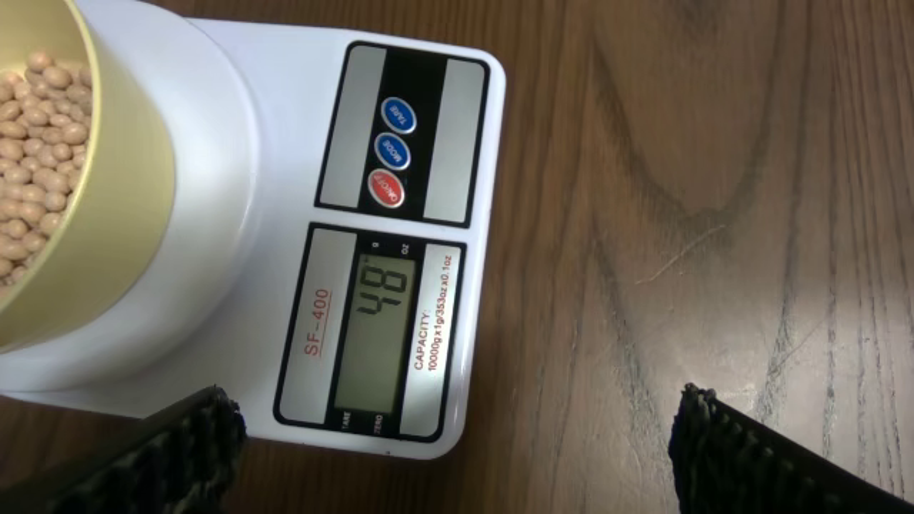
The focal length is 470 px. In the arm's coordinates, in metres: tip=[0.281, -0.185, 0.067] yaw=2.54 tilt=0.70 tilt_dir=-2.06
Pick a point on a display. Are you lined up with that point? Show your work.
Display: pixel (382, 291)
Spot straight below the gripper: (476, 400)
Error right in the image ≈ -0.031 m
Error up in the image ≈ 0.037 m
Image right, in the arm's axes = (cos(yaw), sin(yaw)) = (cos(2.54), sin(2.54)) = (-0.824, 0.566)
Image up, in the arm's axes = (-sin(yaw), cos(yaw)) = (-0.566, -0.824)
Move = error right × image right + error up × image up = -0.031 × (-0.824, 0.566) + 0.037 × (-0.566, -0.824) = (0.005, -0.048) m
Target = tip + move = (0.281, -0.185) + (0.005, -0.048) = (0.286, -0.233) m
Distance to move = √(0.005² + (-0.048)²) = 0.048 m
Lined up (within 0.02 m)? 0.048 ≥ 0.02, so no
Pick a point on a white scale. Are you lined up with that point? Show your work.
White scale: pixel (300, 304)
Spot straight below the gripper: (476, 400)
Error right in the image ≈ -0.059 m
Error up in the image ≈ 0.032 m
Image right, in the arm's axes = (cos(yaw), sin(yaw)) = (cos(2.54), sin(2.54)) = (-0.824, 0.566)
Image up, in the arm's axes = (-sin(yaw), cos(yaw)) = (-0.566, -0.824)
Move = error right × image right + error up × image up = -0.059 × (-0.824, 0.566) + 0.032 × (-0.566, -0.824) = (0.031, -0.060) m
Target = tip + move = (0.281, -0.185) + (0.031, -0.060) = (0.312, -0.245) m
Distance to move = √(0.031² + (-0.060)²) = 0.068 m
Lined up (within 0.02 m)? 0.068 ≥ 0.02, so no
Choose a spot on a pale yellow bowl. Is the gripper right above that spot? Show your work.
Pale yellow bowl: pixel (90, 264)
Spot straight below the gripper: (476, 400)
Error right in the image ≈ -0.092 m
Error up in the image ≈ 0.035 m
Image right, in the arm's axes = (cos(yaw), sin(yaw)) = (cos(2.54), sin(2.54)) = (-0.824, 0.566)
Image up, in the arm's axes = (-sin(yaw), cos(yaw)) = (-0.566, -0.824)
Move = error right × image right + error up × image up = -0.092 × (-0.824, 0.566) + 0.035 × (-0.566, -0.824) = (0.056, -0.081) m
Target = tip + move = (0.281, -0.185) + (0.056, -0.081) = (0.337, -0.266) m
Distance to move = √(0.056² + (-0.081)²) = 0.098 m
Lined up (within 0.02 m)? 0.098 ≥ 0.02, so no
